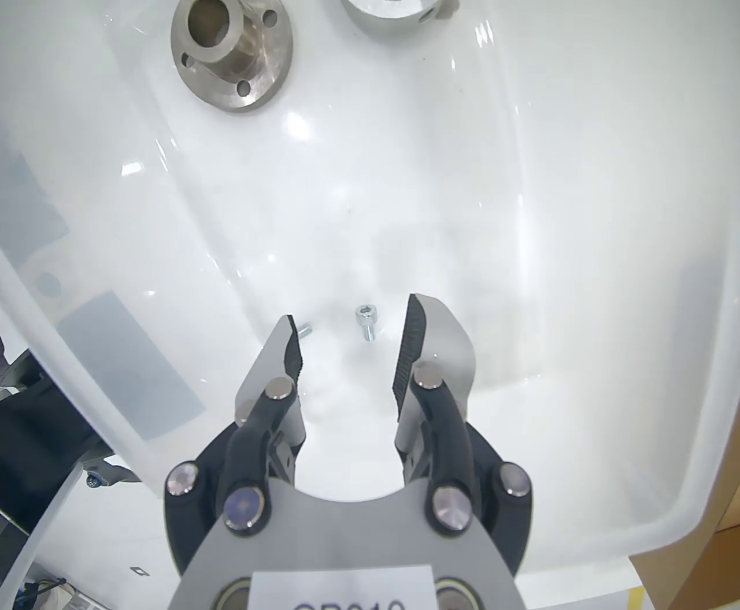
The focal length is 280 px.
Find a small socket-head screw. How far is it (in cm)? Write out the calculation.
Location: (365, 322)
Edges: (365, 305), (369, 341)
Span in the image = √((369 - 365)² + (341 - 305)²) = 36 px
Physical span ≈ 2.4 cm
Distance = focal length · physical span / span in the image = 280 · 2.4 / 36 = 18.7 cm
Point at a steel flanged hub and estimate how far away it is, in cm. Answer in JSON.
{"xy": [230, 53], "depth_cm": 10.9}
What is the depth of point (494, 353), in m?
0.178
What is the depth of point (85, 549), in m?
1.396
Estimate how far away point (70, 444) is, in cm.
49.1
